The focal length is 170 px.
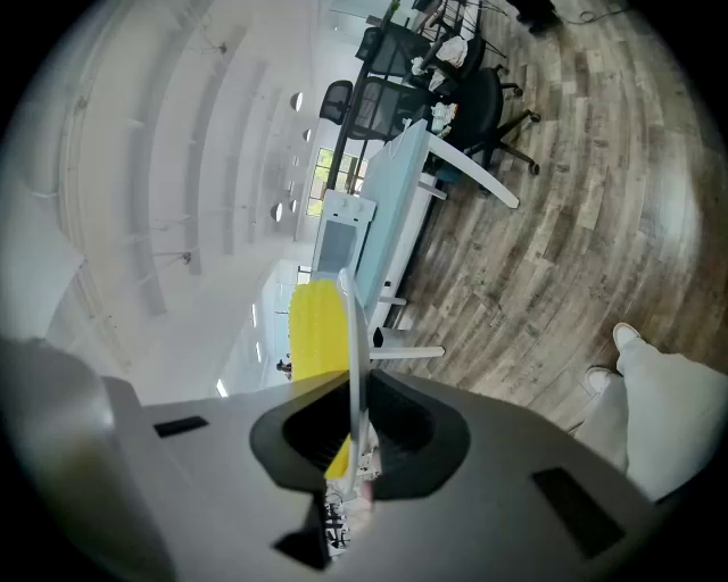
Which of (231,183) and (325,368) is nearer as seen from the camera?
(325,368)

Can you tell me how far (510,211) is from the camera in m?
0.811

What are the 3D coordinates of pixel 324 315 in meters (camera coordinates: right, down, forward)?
(-0.026, 0.018, 0.113)

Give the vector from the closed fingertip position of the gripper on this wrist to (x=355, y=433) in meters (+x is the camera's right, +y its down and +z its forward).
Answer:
(0.002, 0.035, -0.021)

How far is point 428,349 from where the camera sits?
1.187 meters

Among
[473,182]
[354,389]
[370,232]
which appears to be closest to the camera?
[354,389]

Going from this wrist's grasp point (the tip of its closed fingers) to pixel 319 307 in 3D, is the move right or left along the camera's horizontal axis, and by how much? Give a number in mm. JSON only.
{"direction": "left", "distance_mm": 24}

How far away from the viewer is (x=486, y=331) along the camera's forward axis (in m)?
0.915

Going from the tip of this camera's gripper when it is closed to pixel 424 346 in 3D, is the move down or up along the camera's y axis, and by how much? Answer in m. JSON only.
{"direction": "down", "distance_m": 0.454}

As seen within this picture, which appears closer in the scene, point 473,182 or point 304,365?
point 304,365

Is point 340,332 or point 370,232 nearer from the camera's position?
point 340,332

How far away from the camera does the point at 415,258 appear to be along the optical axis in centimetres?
174.3

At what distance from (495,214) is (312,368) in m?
1.321

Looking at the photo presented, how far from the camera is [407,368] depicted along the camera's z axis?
160.5 centimetres

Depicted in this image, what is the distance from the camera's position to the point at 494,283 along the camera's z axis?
2.976ft

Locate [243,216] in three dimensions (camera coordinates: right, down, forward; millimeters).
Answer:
(-3638, -2198, 4367)

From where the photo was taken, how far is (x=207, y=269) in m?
3.261

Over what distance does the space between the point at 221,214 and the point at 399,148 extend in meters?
4.782

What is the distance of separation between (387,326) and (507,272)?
4.950ft

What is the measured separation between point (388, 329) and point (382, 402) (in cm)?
179.1

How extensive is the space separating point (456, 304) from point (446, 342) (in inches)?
12.03

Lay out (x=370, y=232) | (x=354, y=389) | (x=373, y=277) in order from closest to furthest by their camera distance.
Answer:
(x=354, y=389) < (x=373, y=277) < (x=370, y=232)

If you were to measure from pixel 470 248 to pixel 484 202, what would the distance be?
0.345 metres

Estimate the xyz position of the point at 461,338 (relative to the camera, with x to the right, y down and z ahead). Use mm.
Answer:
(680, 345, 1085)

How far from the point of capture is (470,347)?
3.286ft

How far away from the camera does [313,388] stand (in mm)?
75

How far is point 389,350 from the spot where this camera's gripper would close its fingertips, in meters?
1.033
